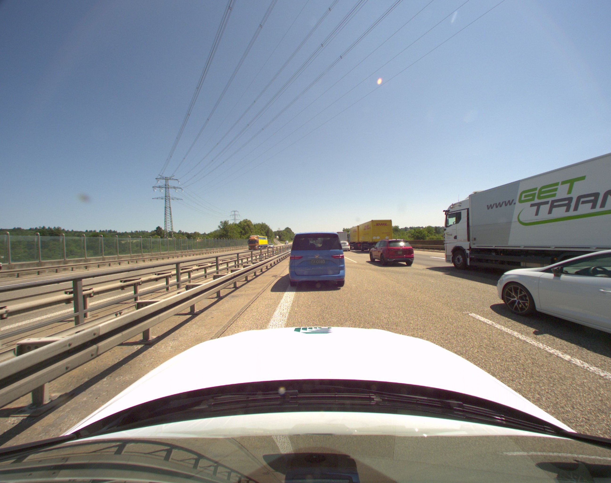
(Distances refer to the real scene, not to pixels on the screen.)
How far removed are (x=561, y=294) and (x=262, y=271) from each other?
10.1 m

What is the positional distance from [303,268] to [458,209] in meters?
9.42

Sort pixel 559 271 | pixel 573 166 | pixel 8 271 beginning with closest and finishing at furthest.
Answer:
pixel 559 271 < pixel 8 271 < pixel 573 166

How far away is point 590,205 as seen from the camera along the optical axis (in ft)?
20.5

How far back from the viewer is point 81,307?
20.5 feet

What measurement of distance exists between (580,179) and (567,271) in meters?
4.93

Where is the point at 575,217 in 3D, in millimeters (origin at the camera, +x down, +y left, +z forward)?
(-641, -7662, 6604)

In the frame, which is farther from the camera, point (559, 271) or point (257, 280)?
point (257, 280)

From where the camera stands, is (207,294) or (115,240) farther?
(115,240)

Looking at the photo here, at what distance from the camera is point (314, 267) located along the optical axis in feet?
23.9

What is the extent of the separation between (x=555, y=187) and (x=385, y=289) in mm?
6198

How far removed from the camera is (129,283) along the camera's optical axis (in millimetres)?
5735

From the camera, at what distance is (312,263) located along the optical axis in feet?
24.0

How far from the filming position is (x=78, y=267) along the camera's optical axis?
22171 millimetres

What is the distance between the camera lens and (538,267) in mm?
4296

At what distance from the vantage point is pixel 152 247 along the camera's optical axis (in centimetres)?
3441

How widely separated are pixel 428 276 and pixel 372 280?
2.56 m

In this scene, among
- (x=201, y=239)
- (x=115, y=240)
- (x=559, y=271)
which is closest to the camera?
(x=559, y=271)

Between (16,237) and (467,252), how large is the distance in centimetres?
3243

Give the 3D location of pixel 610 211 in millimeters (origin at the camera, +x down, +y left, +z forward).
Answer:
(-718, -7691, 5840)

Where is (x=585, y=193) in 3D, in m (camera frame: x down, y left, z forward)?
(-1.26, -7.68, 6.36)

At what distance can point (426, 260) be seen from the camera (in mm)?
17062

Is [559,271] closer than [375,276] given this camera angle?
Yes
